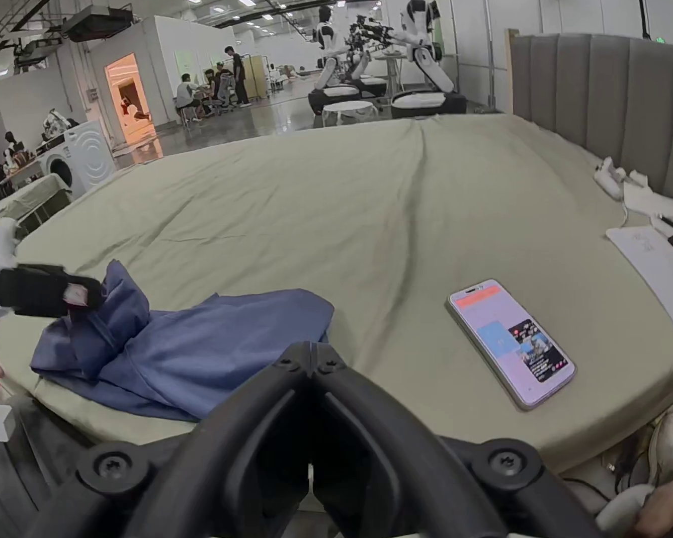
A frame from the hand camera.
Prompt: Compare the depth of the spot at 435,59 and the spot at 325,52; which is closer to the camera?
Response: The spot at 435,59.

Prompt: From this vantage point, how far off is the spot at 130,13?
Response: 375cm.

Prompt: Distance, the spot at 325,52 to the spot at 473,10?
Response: 206cm.

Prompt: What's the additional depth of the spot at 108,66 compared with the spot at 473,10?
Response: 224cm.

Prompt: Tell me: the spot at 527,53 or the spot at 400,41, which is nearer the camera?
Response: The spot at 527,53.

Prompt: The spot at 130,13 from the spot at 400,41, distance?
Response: 733cm.

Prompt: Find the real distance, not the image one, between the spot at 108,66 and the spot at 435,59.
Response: 805cm.

